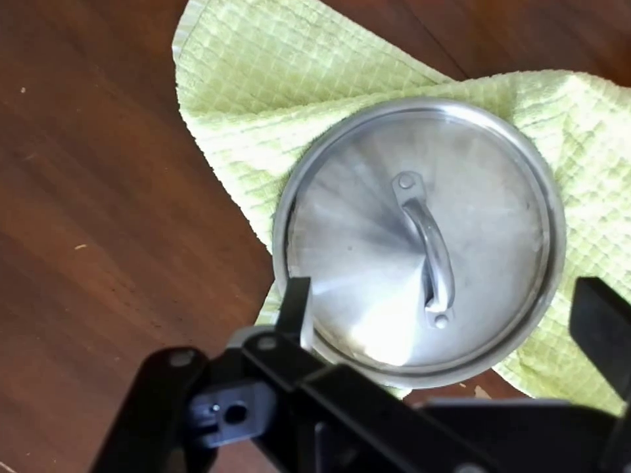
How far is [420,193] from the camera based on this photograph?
30.2cm

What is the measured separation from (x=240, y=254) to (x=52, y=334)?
13.3cm

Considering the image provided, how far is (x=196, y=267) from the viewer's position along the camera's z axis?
13.01 inches

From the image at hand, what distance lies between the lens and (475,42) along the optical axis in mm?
314

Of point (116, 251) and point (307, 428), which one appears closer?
point (307, 428)

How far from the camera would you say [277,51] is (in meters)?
0.305

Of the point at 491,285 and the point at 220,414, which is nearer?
the point at 220,414

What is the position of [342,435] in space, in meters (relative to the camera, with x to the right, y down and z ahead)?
(0.005, 0.035, 0.084)

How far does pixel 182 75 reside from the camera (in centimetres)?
29.7

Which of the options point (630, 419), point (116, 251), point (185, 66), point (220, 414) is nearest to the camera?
point (630, 419)

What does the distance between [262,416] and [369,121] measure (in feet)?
0.733

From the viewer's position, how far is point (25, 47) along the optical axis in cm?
30.5

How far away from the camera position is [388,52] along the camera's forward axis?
30.9 centimetres

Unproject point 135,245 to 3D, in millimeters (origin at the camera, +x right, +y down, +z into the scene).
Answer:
(-117, 6, 326)

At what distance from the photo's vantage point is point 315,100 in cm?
31.1

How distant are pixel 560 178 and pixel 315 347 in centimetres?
19.8

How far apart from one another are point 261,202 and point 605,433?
0.251 m

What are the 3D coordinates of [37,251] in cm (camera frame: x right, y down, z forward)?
(-17.7, 1.0, 32.4)

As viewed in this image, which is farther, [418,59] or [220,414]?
[418,59]

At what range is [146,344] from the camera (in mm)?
336

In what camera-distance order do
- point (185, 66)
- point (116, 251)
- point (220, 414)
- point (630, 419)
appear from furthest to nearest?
point (116, 251), point (185, 66), point (220, 414), point (630, 419)

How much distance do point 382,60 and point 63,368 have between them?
0.293m

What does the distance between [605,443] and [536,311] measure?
258 mm
